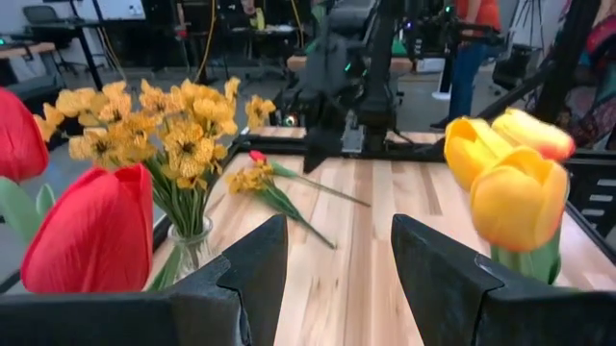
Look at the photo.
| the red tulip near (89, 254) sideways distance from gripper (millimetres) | 70 to the left |
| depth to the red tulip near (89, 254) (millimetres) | 83 |
